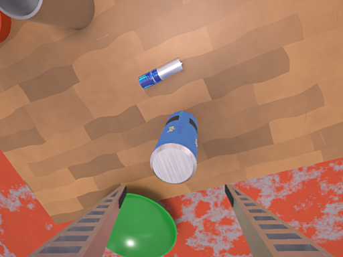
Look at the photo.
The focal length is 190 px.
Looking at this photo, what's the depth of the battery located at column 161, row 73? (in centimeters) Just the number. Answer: 28.9
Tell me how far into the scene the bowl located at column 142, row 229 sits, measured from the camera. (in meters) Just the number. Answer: 0.436
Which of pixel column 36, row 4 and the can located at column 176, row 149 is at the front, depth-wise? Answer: can located at column 176, row 149
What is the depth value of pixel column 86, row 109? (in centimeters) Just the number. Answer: 35.0
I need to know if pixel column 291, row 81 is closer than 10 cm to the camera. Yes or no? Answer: no
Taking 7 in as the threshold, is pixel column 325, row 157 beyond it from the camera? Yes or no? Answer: yes
